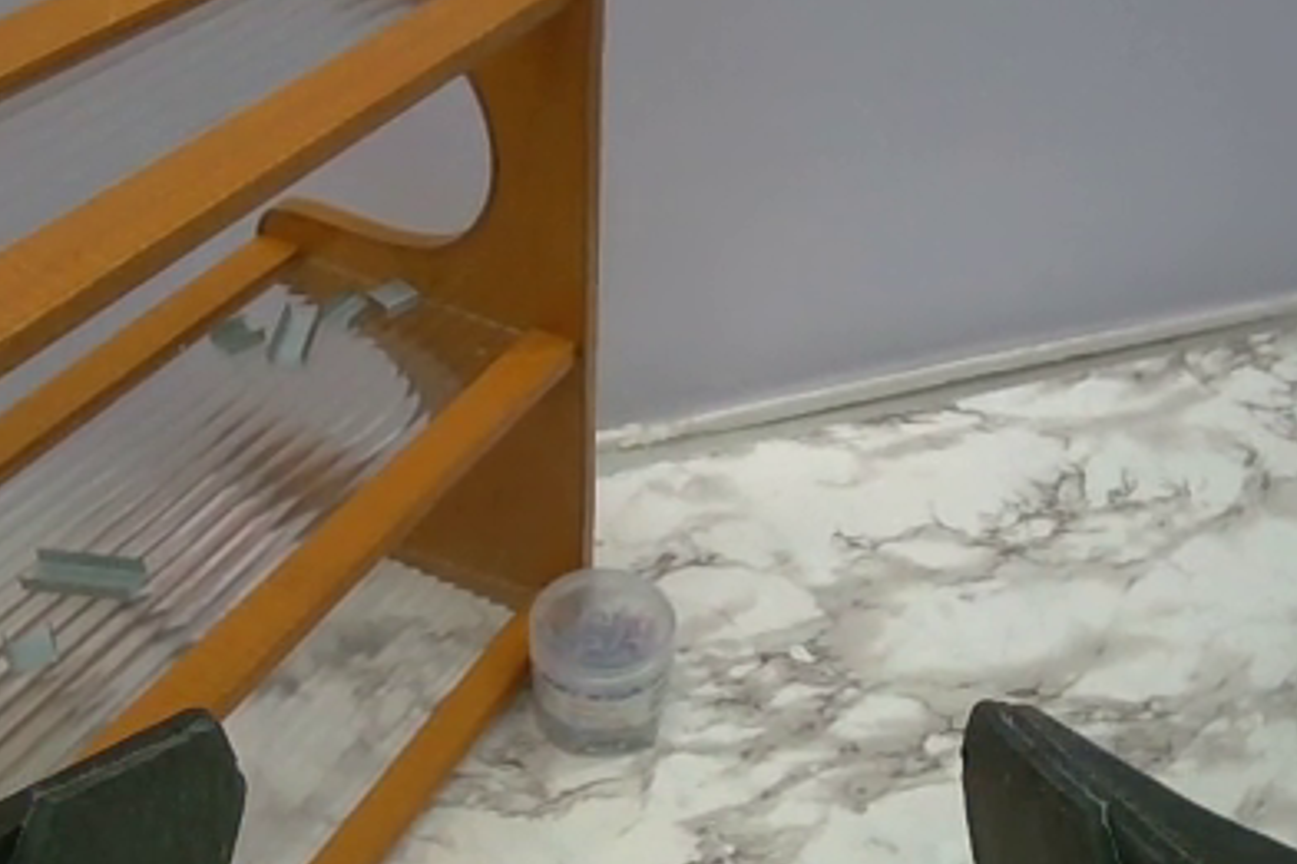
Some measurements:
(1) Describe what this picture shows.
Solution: Two dark gripper fingers reach toward a small clear round container that sits beside an orange-brown wooden rack holding a few small grey-green pieces.
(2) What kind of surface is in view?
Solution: A white and grey marble-patterned surface
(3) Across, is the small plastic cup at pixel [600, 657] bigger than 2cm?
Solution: Yes
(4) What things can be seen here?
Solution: A wooden rack with clear ridged shelves, some small grey-green pieces, a small clear plastic container and two dark gripper fingers.
